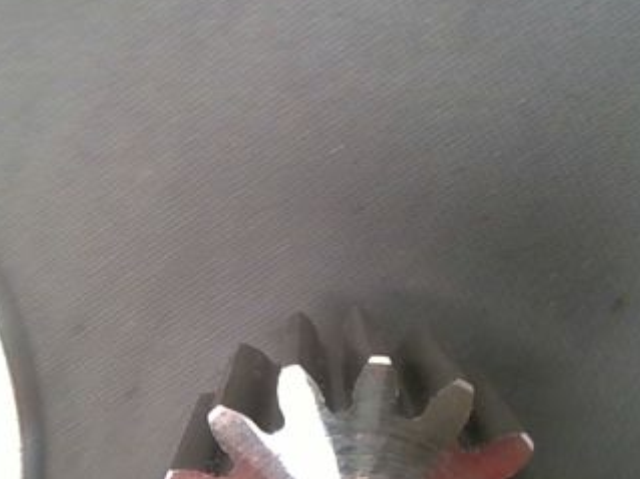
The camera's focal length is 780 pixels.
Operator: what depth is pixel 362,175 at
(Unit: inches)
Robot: Roughly 4.6in
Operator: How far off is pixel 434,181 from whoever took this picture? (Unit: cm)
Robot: Roughly 11.6cm
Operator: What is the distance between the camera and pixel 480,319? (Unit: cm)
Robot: Roughly 11.8cm
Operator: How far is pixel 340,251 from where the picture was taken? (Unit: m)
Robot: Roughly 0.117m
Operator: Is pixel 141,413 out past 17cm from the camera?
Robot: No
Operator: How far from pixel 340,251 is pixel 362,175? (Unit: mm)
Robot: Roughly 12mm
